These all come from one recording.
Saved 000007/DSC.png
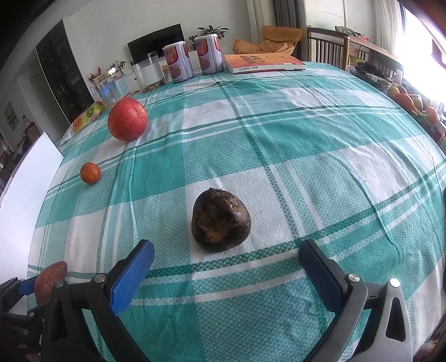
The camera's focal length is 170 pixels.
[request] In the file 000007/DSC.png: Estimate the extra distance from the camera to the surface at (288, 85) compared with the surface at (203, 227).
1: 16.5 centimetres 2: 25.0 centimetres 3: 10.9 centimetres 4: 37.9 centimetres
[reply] 1
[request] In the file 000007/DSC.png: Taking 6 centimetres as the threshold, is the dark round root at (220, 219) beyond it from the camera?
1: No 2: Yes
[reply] 2
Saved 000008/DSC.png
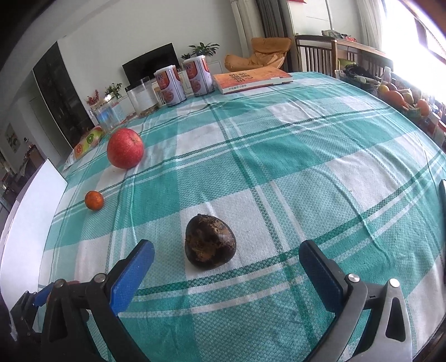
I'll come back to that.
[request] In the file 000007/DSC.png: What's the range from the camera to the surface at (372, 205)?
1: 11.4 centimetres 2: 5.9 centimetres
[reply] 1
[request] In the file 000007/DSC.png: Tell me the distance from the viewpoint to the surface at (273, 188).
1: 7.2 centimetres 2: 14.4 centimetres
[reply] 2
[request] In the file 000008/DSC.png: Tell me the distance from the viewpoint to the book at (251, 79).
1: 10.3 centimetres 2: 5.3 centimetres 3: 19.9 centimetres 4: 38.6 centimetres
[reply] 4
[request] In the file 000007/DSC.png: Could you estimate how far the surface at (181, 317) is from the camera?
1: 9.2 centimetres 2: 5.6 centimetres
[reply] 1
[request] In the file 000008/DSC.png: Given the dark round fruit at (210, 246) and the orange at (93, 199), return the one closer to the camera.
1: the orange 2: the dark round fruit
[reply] 2
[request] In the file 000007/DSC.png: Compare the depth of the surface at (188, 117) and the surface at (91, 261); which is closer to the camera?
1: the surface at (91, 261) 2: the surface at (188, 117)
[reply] 1
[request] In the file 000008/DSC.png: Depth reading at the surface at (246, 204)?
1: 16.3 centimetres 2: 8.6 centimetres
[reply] 1
